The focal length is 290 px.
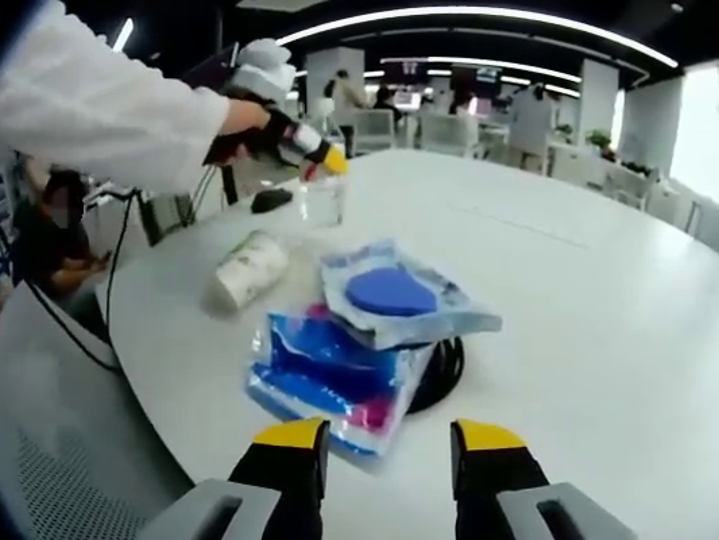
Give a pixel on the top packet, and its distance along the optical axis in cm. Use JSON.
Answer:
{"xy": [398, 293], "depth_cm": 25.4}

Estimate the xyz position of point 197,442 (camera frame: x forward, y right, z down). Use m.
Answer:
(0.168, -0.132, 0.132)

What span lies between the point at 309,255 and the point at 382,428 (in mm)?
276

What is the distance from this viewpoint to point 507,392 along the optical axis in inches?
7.72

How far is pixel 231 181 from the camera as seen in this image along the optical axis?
0.71 m

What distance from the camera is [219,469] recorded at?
15.2 cm

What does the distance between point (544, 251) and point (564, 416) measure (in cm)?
29.5

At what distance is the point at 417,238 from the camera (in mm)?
425

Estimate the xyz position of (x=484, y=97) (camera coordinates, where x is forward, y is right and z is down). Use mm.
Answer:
(2562, 1353, -1971)

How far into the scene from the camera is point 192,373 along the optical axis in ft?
0.74

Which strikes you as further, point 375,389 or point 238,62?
point 238,62

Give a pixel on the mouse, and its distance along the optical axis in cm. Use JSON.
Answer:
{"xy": [271, 200], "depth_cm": 55.8}

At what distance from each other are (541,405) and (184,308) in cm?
39.7

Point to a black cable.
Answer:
(448,365)

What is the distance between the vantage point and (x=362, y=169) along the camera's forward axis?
0.82 m

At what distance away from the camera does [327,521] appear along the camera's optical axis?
0.12 meters

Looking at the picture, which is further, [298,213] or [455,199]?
[455,199]

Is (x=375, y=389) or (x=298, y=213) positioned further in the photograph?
(x=298, y=213)

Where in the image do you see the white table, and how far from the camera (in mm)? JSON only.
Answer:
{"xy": [586, 300], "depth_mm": 281}

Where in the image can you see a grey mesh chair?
(60, 488)

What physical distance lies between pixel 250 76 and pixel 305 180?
14.6cm

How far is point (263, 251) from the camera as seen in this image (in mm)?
296

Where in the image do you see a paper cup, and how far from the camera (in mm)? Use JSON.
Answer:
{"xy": [251, 270], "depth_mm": 283}
